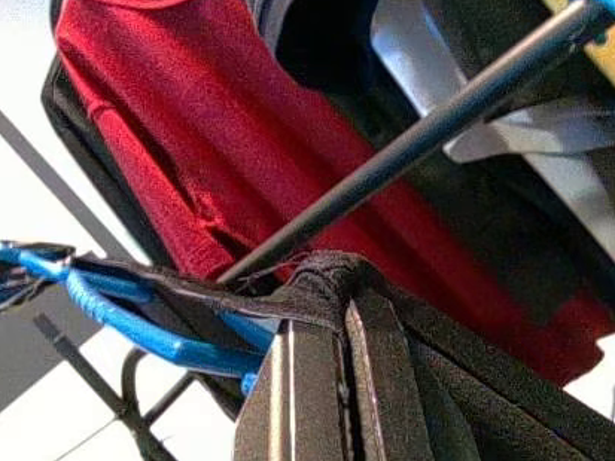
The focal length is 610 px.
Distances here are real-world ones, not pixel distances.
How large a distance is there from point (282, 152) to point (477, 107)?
1.209 ft

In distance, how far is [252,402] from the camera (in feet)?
0.267

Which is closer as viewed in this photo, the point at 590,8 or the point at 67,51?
the point at 590,8

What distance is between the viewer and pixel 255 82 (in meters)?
0.635

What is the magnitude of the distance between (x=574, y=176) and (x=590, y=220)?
0.038 metres

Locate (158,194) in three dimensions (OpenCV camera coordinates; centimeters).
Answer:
(-15.5, -3.9, 62.0)

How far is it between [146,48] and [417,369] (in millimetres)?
624

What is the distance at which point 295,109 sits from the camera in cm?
63.7

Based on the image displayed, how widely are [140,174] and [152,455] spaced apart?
33.9 cm

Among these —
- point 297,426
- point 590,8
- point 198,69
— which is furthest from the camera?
point 198,69

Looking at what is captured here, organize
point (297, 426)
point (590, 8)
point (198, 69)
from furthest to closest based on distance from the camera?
point (198, 69) → point (590, 8) → point (297, 426)

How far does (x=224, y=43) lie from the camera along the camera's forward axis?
63.3cm

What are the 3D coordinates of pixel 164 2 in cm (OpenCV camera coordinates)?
(-15.4, -24.7, 63.7)

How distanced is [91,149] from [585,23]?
0.589 m

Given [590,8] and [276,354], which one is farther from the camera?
[590,8]

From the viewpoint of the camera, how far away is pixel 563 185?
42.1 centimetres

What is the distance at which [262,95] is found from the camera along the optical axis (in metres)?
0.638

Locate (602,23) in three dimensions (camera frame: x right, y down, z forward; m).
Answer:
(0.120, -0.085, 0.248)

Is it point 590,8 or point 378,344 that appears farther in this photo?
point 590,8

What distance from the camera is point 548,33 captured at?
261 millimetres

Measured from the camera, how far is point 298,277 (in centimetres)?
11.2

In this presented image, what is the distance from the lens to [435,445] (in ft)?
0.245
